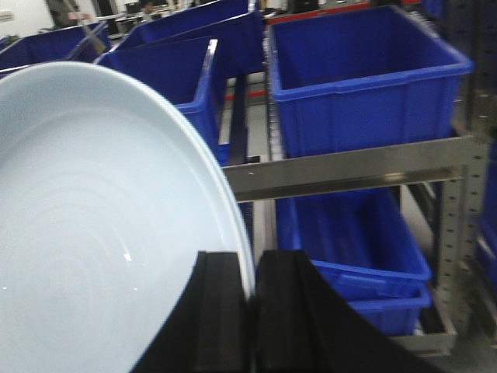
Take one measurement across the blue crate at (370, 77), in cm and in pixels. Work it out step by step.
Real size ≈ 34.8 cm
Opposite edges: (273, 91), (471, 64)
Size in the image = √((471 − 273)² + (91 − 64)²) = 200 px
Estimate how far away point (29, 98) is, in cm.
15.7
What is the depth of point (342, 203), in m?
1.44
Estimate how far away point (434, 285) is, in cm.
106.1
